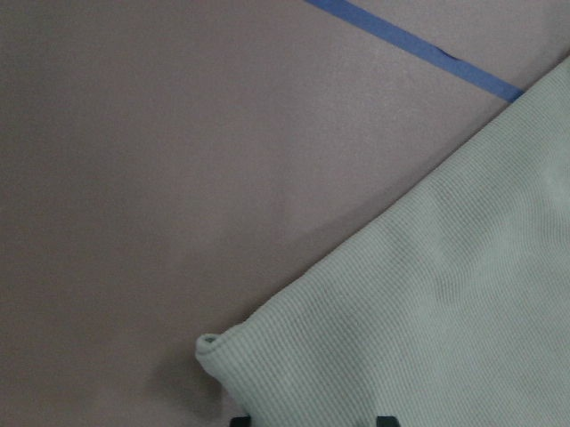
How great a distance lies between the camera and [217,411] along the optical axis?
16.5 cm

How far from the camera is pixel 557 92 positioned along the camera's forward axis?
0.23 meters

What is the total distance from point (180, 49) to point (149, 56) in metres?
0.01

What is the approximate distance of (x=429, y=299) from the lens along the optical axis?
185mm

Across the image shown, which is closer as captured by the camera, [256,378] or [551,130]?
[256,378]

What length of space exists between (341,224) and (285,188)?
3.1cm

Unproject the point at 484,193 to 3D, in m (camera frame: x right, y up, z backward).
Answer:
(0.098, 0.011, -0.204)

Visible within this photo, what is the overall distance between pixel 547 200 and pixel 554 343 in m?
0.07

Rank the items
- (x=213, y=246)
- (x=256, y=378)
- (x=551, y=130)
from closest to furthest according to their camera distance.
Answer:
(x=256, y=378), (x=213, y=246), (x=551, y=130)

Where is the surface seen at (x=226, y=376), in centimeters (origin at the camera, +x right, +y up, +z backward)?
(-2.1, -5.8, -14.9)

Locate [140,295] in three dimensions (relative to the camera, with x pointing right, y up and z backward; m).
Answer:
(-0.056, -0.031, -0.160)

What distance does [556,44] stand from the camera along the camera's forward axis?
234 millimetres

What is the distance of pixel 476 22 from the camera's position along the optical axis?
0.22 metres

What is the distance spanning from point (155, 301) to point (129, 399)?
0.124 ft

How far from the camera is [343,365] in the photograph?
163mm

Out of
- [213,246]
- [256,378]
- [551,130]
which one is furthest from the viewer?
[551,130]

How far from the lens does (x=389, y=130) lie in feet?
0.65

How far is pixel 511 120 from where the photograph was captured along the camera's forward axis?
0.22m

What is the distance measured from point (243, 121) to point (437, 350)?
5.23 inches

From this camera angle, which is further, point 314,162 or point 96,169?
point 314,162

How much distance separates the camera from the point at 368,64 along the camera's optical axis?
7.77 inches

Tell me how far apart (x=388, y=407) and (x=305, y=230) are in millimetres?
80
